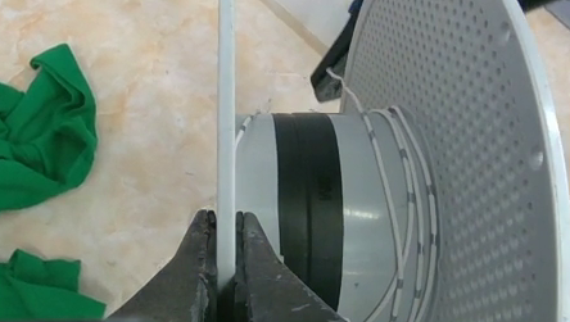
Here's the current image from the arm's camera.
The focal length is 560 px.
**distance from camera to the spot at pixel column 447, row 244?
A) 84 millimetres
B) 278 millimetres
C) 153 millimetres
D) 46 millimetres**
C) 153 millimetres

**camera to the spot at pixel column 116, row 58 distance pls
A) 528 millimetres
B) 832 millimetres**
A) 528 millimetres

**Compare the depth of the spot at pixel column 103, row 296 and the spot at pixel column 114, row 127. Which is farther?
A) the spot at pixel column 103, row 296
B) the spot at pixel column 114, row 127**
B) the spot at pixel column 114, row 127

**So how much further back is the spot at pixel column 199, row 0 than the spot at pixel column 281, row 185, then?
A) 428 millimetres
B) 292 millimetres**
A) 428 millimetres

